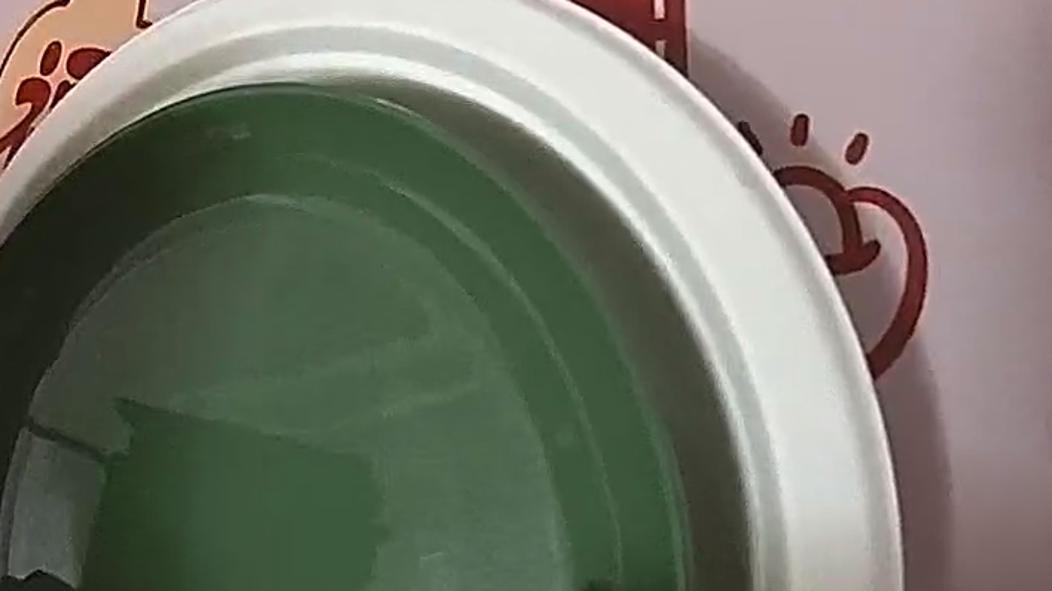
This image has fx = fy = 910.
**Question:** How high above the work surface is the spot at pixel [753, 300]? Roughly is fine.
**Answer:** Approx. 2cm

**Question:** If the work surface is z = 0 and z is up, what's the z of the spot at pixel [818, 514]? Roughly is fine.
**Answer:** Approx. 2cm

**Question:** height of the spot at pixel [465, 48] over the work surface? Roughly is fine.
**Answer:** Approx. 2cm

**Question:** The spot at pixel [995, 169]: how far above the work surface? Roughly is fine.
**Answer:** Approx. 0cm

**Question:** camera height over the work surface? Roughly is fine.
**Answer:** Approx. 14cm

